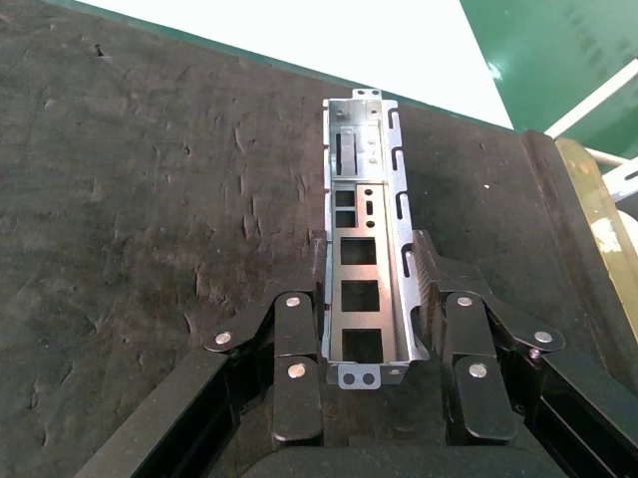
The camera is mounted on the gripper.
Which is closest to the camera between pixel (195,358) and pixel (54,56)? pixel (195,358)
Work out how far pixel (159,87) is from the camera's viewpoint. approx. 18.7cm
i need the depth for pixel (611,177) approx. 40.0cm
